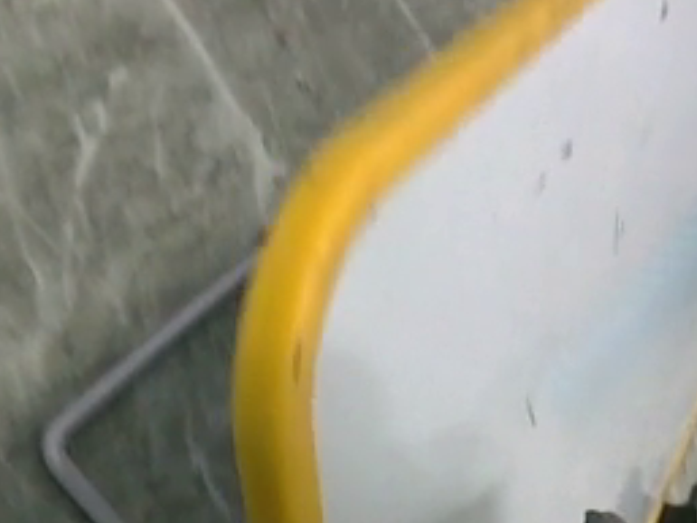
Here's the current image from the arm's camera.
**Which is farther out, the spot at pixel column 505, row 52 or the spot at pixel column 302, row 340?**
The spot at pixel column 505, row 52

**Does the gap between the lens and the spot at pixel column 410, row 359 exceed 27cm? True or false?**
False

**What is the distance between the spot at pixel column 562, row 470 and the spot at pixel column 302, row 340, measured point to point?**
11.8cm

**depth from camera for the spot at pixel column 90, row 182**
26.9cm

**Say the depth of the spot at pixel column 562, row 470.**
19.4cm

**What distance separates the spot at pixel column 93, row 115 from the camera?**
27.8cm

